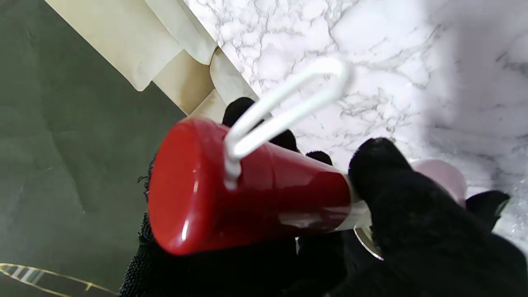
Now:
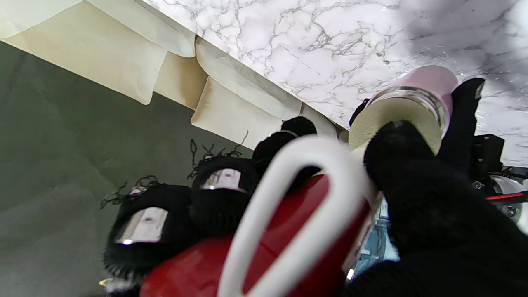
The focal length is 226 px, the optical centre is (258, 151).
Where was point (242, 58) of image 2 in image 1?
[253, 83]
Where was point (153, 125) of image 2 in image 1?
[136, 113]
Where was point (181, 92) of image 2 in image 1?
[180, 93]
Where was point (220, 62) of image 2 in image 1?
[230, 81]
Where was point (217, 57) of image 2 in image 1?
[229, 74]
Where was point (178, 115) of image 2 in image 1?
[166, 115]
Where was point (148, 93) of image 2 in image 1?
[145, 80]
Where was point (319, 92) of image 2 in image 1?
[316, 145]
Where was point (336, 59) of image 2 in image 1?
[344, 118]
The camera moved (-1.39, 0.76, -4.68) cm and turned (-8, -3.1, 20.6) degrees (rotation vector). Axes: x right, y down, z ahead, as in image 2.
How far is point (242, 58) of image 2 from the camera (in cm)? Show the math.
Match in image 1: (253, 83)
Lens distortion: small
With the camera's turn undone = (253, 83) rotated by (8, 3.1, -20.6) degrees = (234, 52)
Disparity in x = 234 - 242 = -8 px, too small to triangulate
Depth ≈ 52.6 cm
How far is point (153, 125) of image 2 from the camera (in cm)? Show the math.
Match in image 1: (136, 113)
Lens distortion: small
With the camera's turn undone = (136, 113) rotated by (8, 3.1, -20.6) degrees = (138, 125)
Disparity in x = 138 - 153 = -15 px
Pixels from centre = 138 - 258 = -120 px
Depth = (focal length * move right - pixels from centre * move ahead) / disparity = (226 * (-1.39) - (-120) * (-4.68)) / (-15) = (-314.14 - 561.6) / (-15) = -875.74 / (-15) = 58.4 cm
